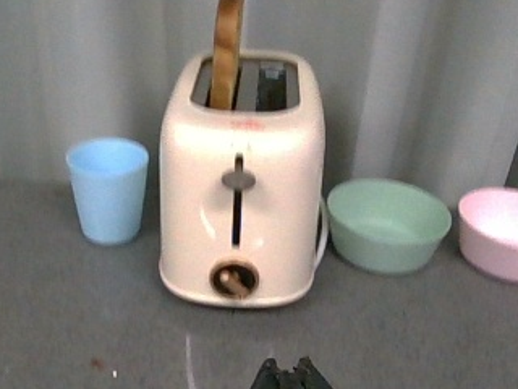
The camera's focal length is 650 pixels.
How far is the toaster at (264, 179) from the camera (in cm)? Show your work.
Real span ~ 12.3 cm
Edges: (161, 179), (321, 179)
Apparent span = 321 - 161 = 160 px
Distance = focal length * real span / apparent span = 650 * 12.3 / 160 = 50.0 cm
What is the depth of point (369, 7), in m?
0.625
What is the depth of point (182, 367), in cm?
49.7
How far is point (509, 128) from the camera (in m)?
0.663
